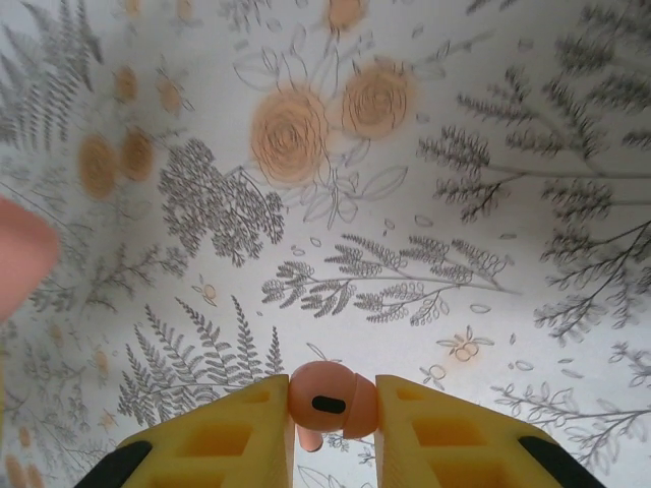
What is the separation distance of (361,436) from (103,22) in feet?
0.85

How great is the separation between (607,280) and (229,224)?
0.15m

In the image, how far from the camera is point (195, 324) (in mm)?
217

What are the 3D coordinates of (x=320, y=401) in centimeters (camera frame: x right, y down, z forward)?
(-0.2, 3.2, 8.1)

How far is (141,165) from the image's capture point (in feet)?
0.73

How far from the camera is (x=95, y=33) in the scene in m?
0.23

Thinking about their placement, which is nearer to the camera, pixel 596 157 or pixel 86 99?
pixel 596 157

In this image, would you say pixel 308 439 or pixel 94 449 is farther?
pixel 94 449

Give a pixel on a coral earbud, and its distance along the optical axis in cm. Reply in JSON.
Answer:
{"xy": [332, 400], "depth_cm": 8.1}

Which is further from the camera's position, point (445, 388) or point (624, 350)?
point (445, 388)

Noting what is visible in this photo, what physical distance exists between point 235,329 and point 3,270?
0.10 m

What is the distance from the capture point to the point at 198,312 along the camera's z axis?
0.21 metres

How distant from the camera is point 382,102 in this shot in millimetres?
148

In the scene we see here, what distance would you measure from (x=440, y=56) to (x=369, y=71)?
0.03 m

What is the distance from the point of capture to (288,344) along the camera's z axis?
0.19 metres

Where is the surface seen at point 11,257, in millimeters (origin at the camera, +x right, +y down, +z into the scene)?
(-96, 4, 118)

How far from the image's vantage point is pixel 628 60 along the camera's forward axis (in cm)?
11.1

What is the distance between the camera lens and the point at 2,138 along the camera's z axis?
302mm
